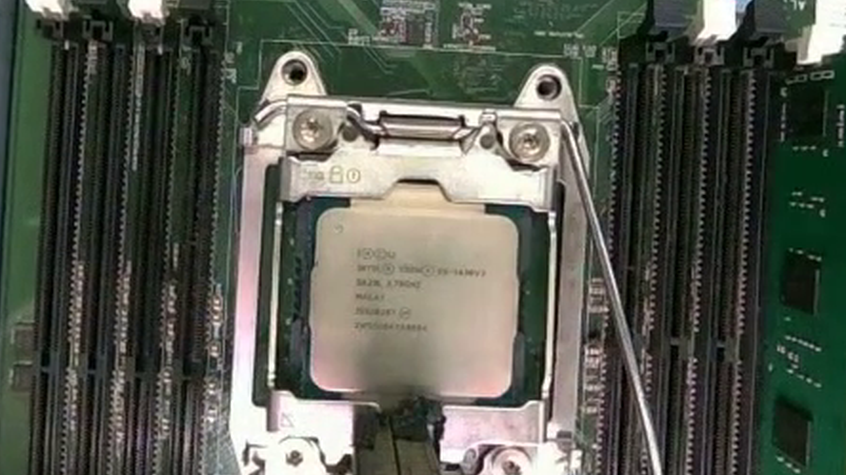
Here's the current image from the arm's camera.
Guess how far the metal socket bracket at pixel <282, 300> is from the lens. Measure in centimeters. 16.5
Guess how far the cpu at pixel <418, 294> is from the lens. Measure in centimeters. 15.9
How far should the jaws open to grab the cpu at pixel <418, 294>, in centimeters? 4.5
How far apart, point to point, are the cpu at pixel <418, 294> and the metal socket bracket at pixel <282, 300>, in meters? 0.030
